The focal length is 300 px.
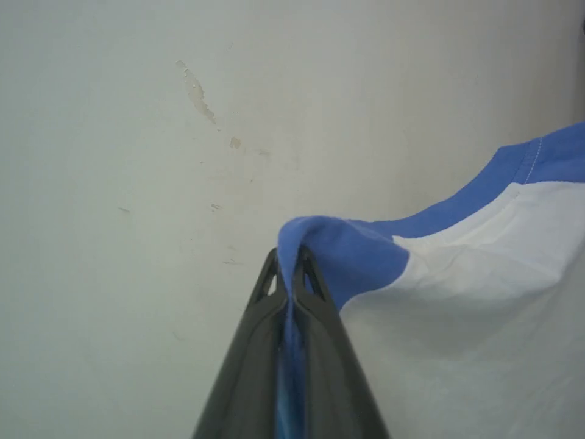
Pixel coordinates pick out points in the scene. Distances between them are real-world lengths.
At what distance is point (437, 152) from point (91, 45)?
617mm

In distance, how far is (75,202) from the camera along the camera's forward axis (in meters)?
0.385

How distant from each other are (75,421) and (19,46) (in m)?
0.523

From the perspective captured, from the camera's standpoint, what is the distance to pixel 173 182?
43.2 centimetres

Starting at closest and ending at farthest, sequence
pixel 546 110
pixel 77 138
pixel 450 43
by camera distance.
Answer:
pixel 77 138 < pixel 450 43 < pixel 546 110

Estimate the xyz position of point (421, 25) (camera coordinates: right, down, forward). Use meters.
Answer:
(0.247, -0.370, 0.549)

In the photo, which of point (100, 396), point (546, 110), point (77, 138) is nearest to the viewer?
point (77, 138)

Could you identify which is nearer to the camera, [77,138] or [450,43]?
[77,138]

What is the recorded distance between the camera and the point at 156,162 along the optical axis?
0.424 metres

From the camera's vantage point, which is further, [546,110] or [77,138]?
[546,110]

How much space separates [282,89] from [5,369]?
1.844ft

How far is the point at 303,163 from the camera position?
513 mm

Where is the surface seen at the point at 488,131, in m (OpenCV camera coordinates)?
(0.446, -0.200, 0.661)

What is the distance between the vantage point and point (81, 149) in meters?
0.386

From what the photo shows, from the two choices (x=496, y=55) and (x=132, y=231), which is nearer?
(x=132, y=231)

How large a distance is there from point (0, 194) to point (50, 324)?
18.1 centimetres

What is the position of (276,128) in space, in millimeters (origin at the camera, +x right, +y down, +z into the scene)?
(-25, -147, 490)

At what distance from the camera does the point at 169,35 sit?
0.416m

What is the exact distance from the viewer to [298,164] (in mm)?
510

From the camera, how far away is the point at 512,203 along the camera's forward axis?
177 millimetres

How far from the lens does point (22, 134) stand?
1.183ft

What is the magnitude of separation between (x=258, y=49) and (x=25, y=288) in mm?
466

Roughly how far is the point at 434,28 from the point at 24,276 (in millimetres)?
779
